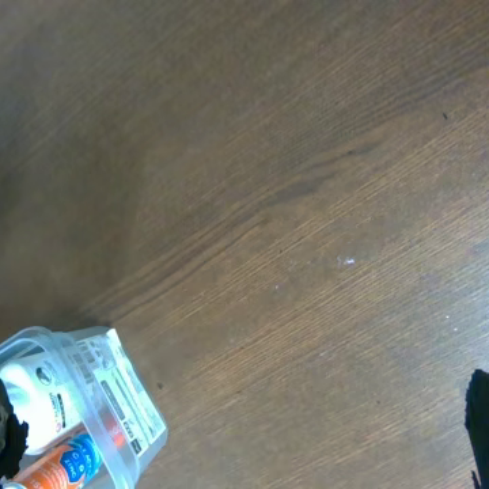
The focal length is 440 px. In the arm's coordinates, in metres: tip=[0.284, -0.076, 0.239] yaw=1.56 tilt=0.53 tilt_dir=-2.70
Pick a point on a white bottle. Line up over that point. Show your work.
White bottle: at (45, 406)
Where the gripper would land: (306, 303)
Gap right in the picture ~ -0.161 m
Gap up in the picture ~ -0.065 m
Picture right, in the arm's axes = (cos(yaw), sin(yaw)) = (cos(1.56), sin(1.56)) = (0.011, 1.000)
Picture up, in the arm's axes = (-sin(yaw), cos(yaw)) = (-1.000, 0.011)
Move = gap right * picture right + gap up * picture up = -0.161 * (0.011, 1.000) + (-0.065) * (-1.000, 0.011) = (0.063, -0.162) m
Target = tip + move = (0.284, -0.076) + (0.063, -0.162) = (0.347, -0.238) m
Distance to move = sqrt(0.063**2 + (-0.162)**2) = 0.174 m
Lined up to begin with (within 0.02 m)? 0.174 >= 0.02, so no
